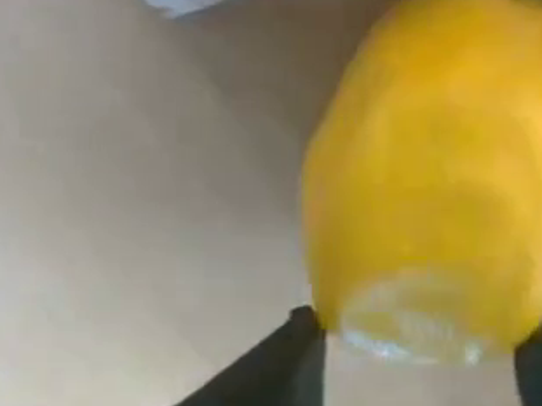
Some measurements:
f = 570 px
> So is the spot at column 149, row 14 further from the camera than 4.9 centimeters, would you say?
Yes.
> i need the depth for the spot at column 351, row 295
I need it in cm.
8.5 centimeters.
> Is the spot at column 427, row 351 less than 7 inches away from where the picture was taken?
Yes.
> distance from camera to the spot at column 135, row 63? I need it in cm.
11.6 centimeters.
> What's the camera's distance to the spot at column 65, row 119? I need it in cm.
12.5 centimeters.
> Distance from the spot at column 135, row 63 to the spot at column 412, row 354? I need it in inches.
3.0 inches.
